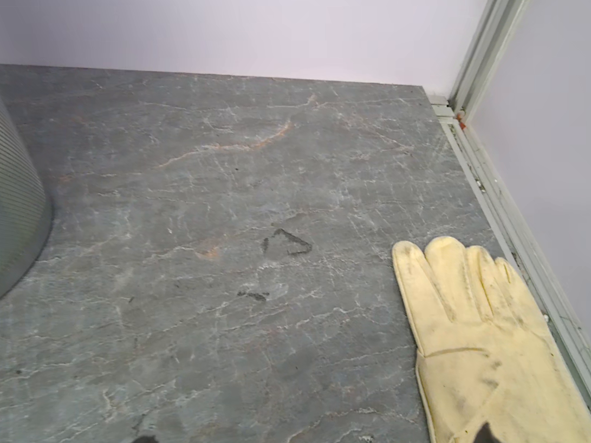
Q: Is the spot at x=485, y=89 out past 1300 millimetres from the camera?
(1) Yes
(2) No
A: 2
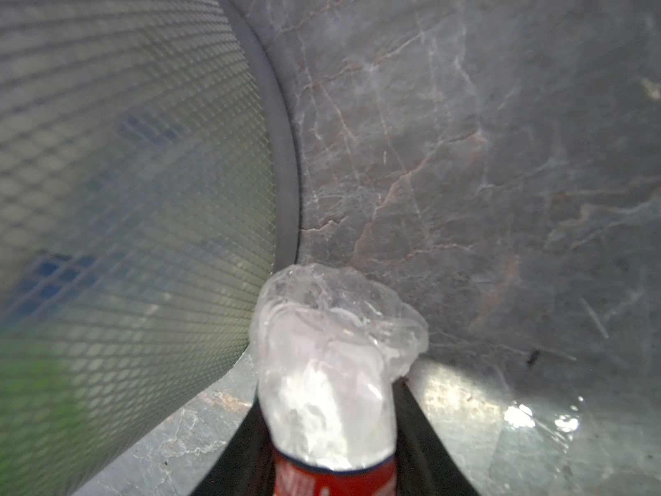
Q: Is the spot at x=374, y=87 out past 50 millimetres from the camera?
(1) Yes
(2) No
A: 1
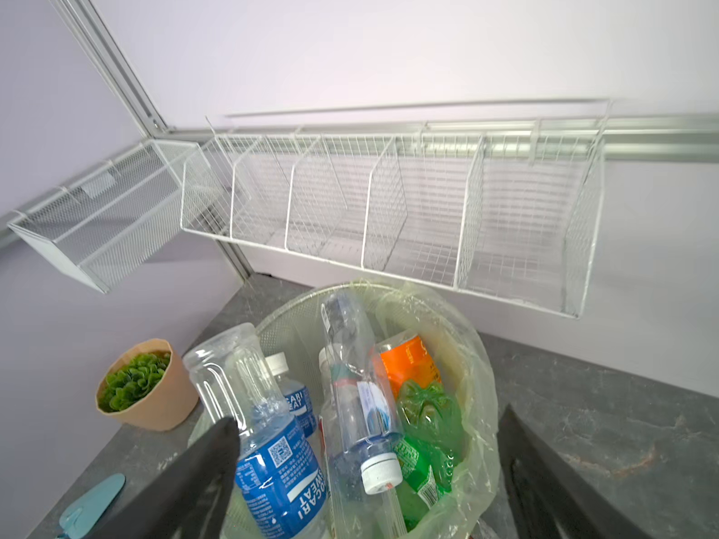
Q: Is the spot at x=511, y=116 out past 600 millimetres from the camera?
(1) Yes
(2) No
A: 2
